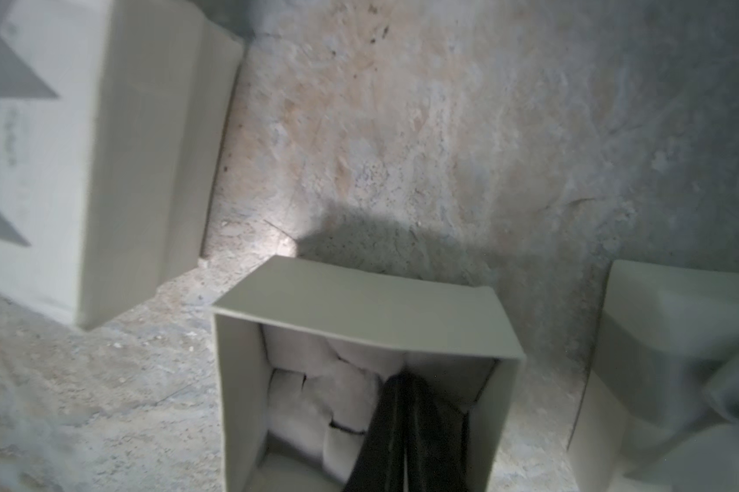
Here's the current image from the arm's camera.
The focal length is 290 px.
how far is the hand from the grey ribbon bow at column 729, row 454 at the finger tips
(Unit: inches) No need to be exact.
Answer:
3 inches.
